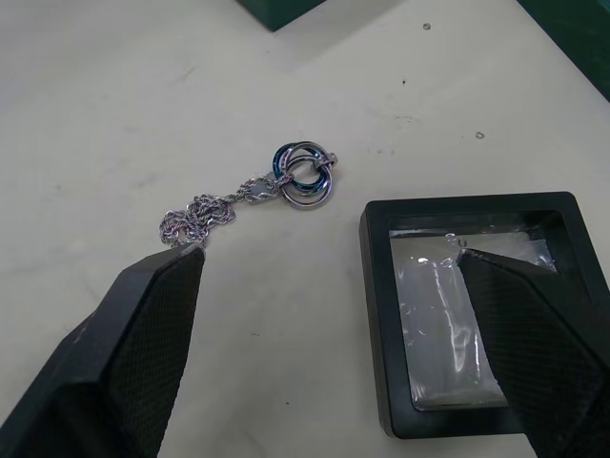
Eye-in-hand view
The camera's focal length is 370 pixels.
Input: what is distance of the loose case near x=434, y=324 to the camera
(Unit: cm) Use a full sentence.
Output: In camera coordinates, the loose case near x=434, y=324 has a depth of 11.4 centimeters.
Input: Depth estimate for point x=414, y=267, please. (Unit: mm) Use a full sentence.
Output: Measured from the camera, point x=414, y=267 is 123 millimeters away.
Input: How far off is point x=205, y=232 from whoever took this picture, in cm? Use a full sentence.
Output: The depth of point x=205, y=232 is 13.5 centimeters.
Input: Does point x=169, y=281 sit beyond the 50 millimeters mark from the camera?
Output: yes
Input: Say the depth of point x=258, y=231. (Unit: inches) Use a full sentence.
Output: Seen from the camera, point x=258, y=231 lies at a depth of 5.4 inches.
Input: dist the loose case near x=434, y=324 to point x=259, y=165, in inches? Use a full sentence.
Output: In the real scene, the loose case near x=434, y=324 and point x=259, y=165 are separated by 3.4 inches, point to point.
